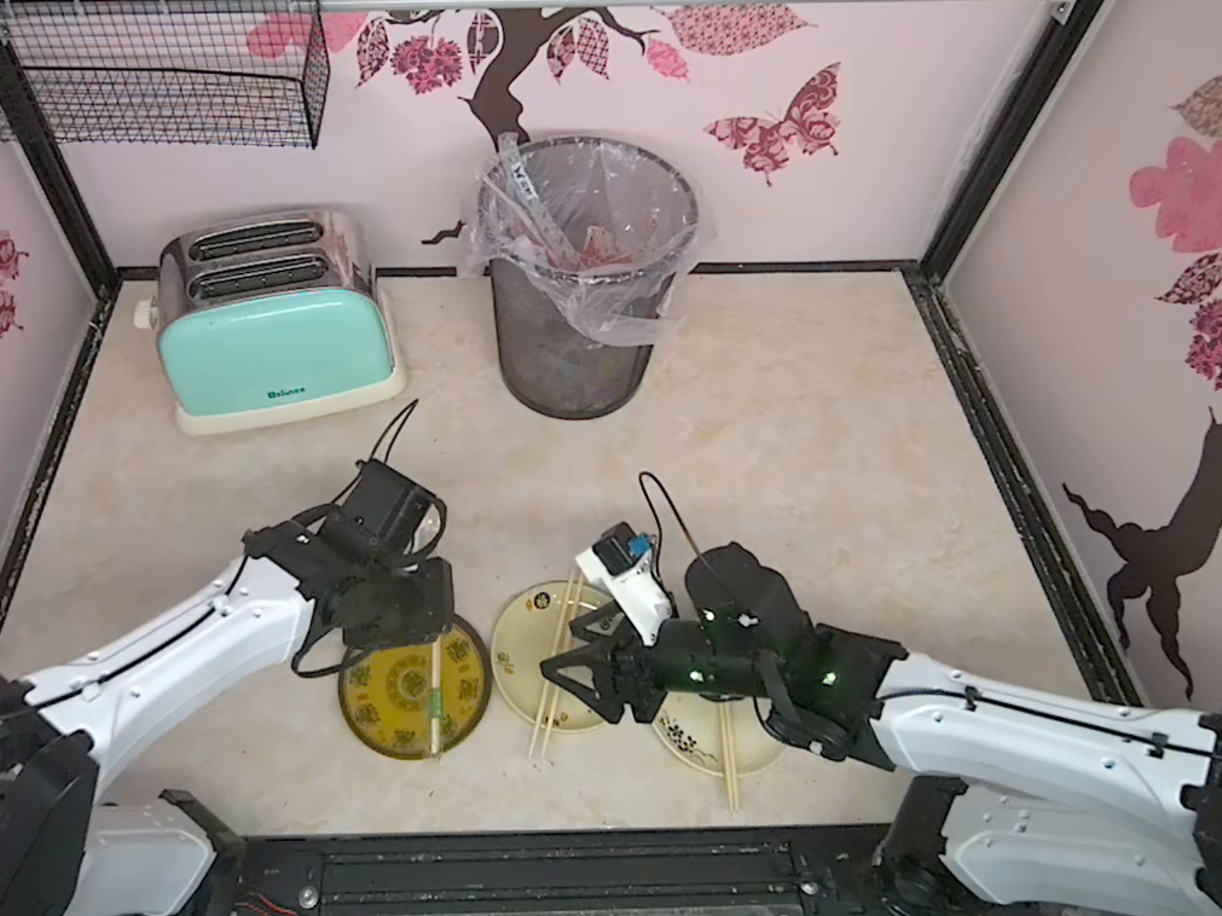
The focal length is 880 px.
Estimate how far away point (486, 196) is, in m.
0.949
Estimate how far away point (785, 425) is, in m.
1.080
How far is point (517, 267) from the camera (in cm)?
86.3
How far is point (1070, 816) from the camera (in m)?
0.580
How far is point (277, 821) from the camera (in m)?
0.797
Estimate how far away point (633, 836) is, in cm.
78.5
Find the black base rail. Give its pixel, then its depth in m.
(260, 896), 0.740 m
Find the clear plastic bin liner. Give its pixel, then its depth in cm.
(612, 226), 105.9 cm
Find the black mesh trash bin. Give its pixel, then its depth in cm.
(586, 241), 109.6 cm
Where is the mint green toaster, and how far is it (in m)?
(270, 318), 0.942 m
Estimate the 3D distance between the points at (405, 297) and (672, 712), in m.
0.623
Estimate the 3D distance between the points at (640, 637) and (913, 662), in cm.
20.0
